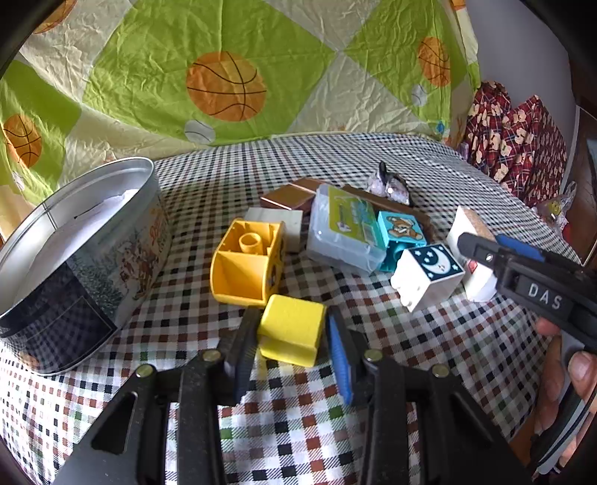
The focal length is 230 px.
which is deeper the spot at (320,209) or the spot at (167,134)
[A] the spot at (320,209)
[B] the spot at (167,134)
[B] the spot at (167,134)
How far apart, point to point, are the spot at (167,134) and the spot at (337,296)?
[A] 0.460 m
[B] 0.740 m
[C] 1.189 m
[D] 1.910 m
[A] 0.460 m
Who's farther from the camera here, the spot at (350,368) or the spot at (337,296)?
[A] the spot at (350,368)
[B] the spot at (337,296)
[B] the spot at (337,296)
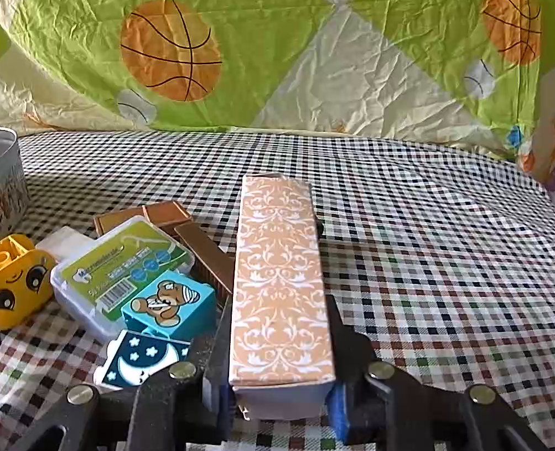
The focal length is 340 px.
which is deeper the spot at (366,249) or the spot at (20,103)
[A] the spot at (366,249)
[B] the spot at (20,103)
[B] the spot at (20,103)
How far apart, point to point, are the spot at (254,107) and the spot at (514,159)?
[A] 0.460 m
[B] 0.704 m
[A] 0.460 m
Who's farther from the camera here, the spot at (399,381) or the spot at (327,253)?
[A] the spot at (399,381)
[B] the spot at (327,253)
[B] the spot at (327,253)
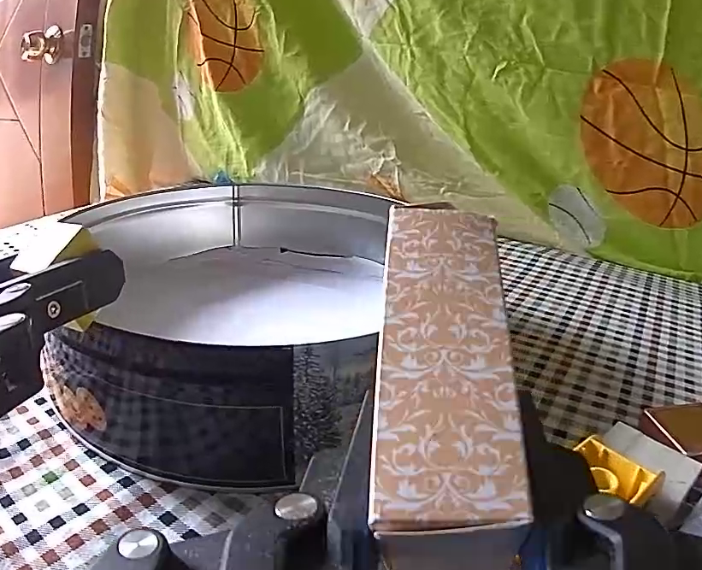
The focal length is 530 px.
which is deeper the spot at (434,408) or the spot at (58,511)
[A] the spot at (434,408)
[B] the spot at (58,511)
[B] the spot at (58,511)
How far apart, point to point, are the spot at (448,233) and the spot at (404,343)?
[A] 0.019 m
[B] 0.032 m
[B] 0.032 m
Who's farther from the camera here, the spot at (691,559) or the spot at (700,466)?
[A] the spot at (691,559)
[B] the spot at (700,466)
[B] the spot at (700,466)
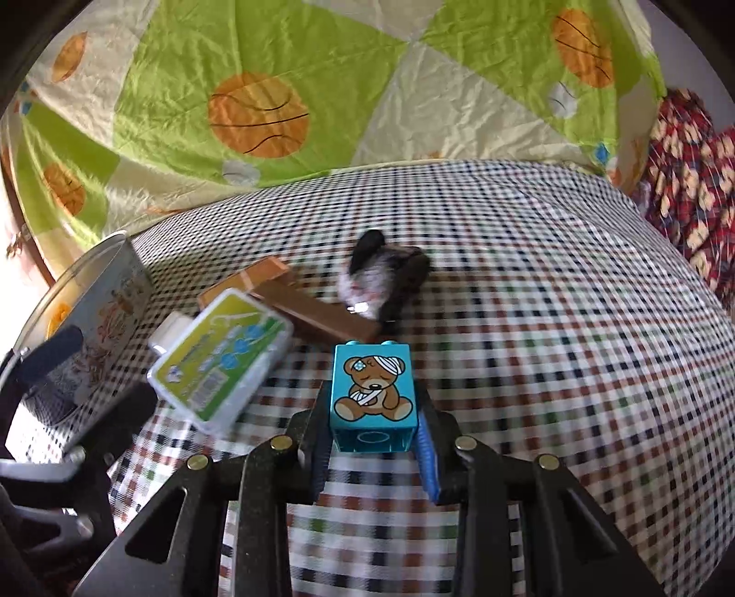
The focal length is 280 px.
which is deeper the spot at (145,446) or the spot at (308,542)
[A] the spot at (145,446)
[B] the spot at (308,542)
[A] the spot at (145,446)
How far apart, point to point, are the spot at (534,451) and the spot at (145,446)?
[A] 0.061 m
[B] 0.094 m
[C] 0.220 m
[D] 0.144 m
[C] 0.220 m
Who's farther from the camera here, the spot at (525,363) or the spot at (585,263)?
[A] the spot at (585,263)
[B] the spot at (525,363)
[A] the spot at (585,263)
